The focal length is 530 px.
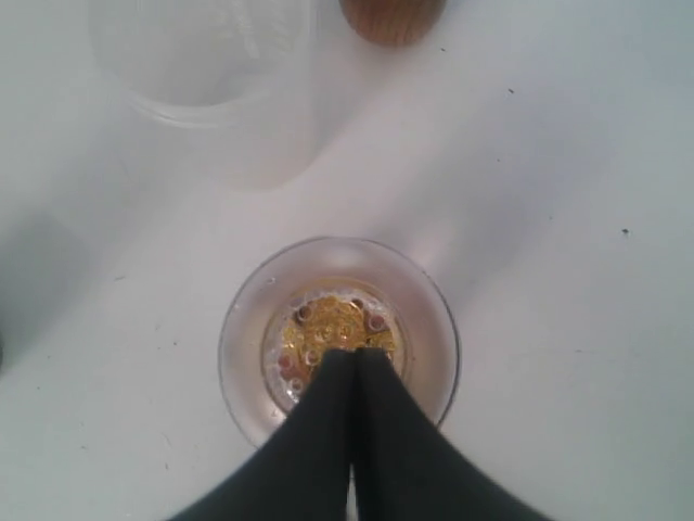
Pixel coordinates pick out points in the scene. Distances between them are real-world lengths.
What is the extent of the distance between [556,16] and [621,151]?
111mm

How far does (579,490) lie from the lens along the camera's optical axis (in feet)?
1.055

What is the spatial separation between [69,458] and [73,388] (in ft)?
0.137

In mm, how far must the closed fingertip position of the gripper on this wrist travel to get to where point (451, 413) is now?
236

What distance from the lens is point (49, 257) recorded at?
1.186ft

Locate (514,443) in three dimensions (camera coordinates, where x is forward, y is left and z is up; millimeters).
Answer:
(328, -103, -126)

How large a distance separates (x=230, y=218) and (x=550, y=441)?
0.812 feet

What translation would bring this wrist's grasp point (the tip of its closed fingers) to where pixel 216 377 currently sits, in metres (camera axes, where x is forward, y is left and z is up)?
(0.221, 0.084, -0.057)

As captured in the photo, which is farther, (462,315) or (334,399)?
(462,315)

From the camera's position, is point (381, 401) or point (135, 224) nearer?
point (381, 401)

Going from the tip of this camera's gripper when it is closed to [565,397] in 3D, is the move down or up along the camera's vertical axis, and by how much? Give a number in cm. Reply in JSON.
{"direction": "down", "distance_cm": 6.8}

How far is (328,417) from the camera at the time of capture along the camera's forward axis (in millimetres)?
86

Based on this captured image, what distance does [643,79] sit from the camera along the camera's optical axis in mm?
382

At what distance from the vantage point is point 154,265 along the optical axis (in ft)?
1.175

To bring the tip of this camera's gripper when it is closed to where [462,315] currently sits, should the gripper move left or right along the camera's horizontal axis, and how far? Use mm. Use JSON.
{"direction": "right", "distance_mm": 74}

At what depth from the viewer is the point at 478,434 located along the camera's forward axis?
1.082 feet

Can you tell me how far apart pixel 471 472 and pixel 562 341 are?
0.977ft

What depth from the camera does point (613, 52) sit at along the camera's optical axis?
387 millimetres

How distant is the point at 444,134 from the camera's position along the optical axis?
376 mm

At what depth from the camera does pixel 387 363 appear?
108mm

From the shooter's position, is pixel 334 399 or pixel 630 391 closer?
pixel 334 399

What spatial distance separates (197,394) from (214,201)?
0.127 metres

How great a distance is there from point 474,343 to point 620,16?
262 mm

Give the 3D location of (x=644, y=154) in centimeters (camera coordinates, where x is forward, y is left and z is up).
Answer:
(36.9, -20.5, 5.6)

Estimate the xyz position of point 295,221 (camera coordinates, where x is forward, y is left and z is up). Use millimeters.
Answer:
(362, 34, 10)
